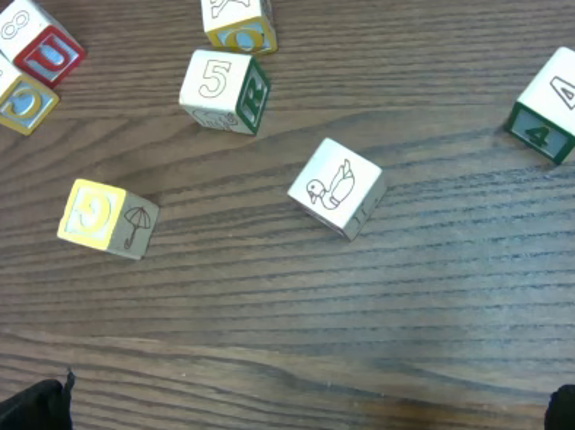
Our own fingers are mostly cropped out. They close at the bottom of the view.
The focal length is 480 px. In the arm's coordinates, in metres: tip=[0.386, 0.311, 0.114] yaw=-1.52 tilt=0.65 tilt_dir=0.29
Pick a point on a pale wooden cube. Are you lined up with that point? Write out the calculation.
Pale wooden cube: pixel (340, 185)
Spot straight below the gripper: (371, 368)
Error right in the image ≈ -0.009 m
Error up in the image ≈ 0.077 m
Image right, in the arm's axes = (cos(yaw), sin(yaw)) = (cos(-1.52), sin(-1.52)) = (0.051, -0.999)
Image up, in the arm's axes = (-sin(yaw), cos(yaw)) = (0.999, 0.051)
Move = error right × image right + error up × image up = -0.009 × (0.051, -0.999) + 0.077 × (0.999, 0.051) = (0.076, 0.013) m
Target = tip + move = (0.386, 0.311) + (0.076, 0.013) = (0.462, 0.324) m
Length of the move = √(0.076² + 0.013²) = 0.077 m
Lined up (within 0.02 m)? 0.077 ≥ 0.02, so no
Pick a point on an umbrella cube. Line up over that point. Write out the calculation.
Umbrella cube: pixel (110, 217)
Spot straight below the gripper: (371, 368)
Error right in the image ≈ -0.117 m
Error up in the image ≈ 0.067 m
Image right, in the arm's axes = (cos(yaw), sin(yaw)) = (cos(-1.52), sin(-1.52)) = (0.051, -0.999)
Image up, in the arm's axes = (-sin(yaw), cos(yaw)) = (0.999, 0.051)
Move = error right × image right + error up × image up = -0.117 × (0.051, -0.999) + 0.067 × (0.999, 0.051) = (0.061, 0.120) m
Target = tip + move = (0.386, 0.311) + (0.061, 0.120) = (0.447, 0.431) m
Length of the move = √(0.061² + 0.120²) = 0.135 m
Lined up before the move (within 0.02 m)? 0.135 ≥ 0.02, so no
